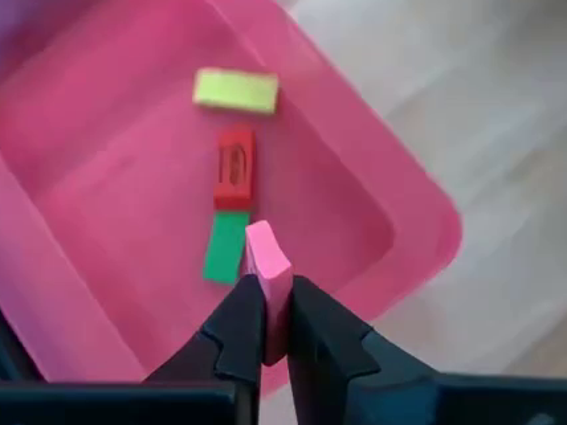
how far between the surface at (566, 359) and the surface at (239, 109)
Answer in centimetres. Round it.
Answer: 22
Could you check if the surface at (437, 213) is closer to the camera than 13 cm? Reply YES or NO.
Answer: NO
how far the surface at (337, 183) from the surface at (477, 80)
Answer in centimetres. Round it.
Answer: 10
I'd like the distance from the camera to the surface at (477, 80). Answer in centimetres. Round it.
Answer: 25
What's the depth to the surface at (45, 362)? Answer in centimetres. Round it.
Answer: 24
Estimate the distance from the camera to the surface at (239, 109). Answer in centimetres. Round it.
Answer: 25
